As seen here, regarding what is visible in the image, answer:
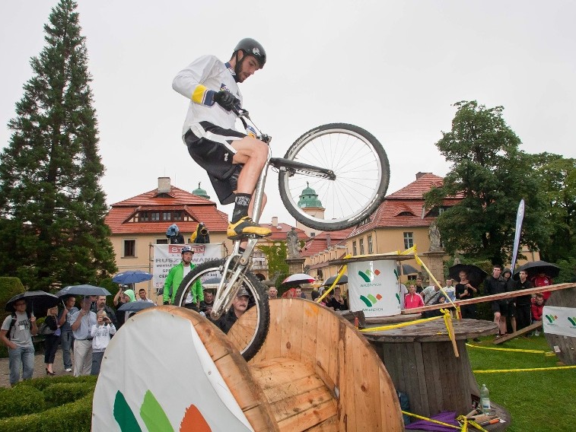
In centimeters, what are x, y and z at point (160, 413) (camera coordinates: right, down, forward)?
(-66, 102, 209)

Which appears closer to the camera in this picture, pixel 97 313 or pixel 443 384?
pixel 443 384

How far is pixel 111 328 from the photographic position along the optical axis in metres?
9.32

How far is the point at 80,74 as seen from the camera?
34732mm

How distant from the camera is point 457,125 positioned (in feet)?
117

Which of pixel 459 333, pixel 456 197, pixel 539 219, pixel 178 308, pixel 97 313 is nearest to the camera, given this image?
pixel 178 308

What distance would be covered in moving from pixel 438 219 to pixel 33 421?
35918mm

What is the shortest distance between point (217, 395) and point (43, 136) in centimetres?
3731

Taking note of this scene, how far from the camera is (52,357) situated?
37.3 ft

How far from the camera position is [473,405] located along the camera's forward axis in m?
6.03

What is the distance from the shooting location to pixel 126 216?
48352mm

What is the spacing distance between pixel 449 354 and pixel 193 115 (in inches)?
197

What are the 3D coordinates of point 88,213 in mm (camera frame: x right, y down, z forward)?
(-16387, -216, 33235)

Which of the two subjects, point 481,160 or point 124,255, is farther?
point 124,255

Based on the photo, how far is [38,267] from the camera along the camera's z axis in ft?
100.0

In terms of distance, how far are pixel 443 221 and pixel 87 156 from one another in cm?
3157

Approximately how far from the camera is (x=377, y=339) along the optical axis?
225 inches

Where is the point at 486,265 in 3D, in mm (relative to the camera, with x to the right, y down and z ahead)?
(15642, 3868, 31935)

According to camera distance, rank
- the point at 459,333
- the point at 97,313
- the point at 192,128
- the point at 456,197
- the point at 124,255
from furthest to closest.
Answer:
1. the point at 124,255
2. the point at 456,197
3. the point at 97,313
4. the point at 459,333
5. the point at 192,128

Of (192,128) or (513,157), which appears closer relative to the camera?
(192,128)

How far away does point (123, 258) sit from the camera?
4716 centimetres

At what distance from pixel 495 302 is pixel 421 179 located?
36809 millimetres

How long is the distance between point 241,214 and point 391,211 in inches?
1854
